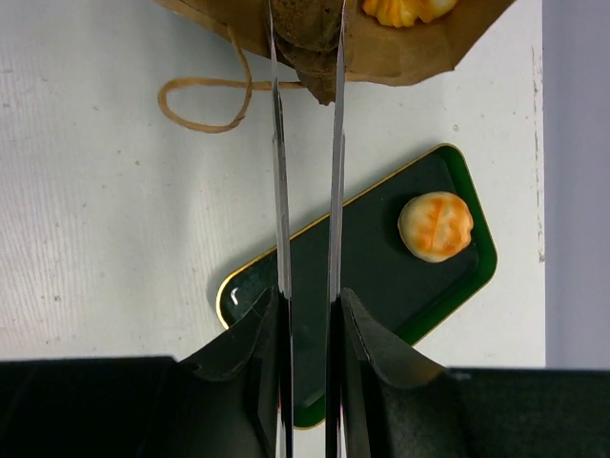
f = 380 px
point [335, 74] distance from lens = 17.8 centimeters
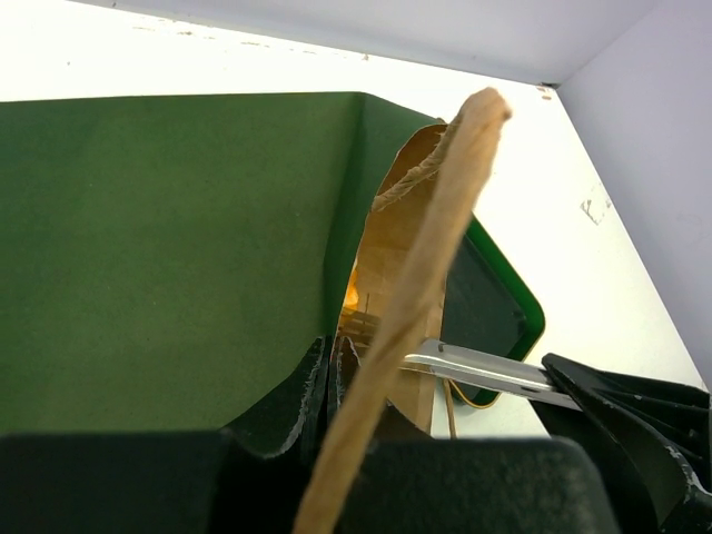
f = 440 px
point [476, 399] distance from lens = 43.9 centimeters
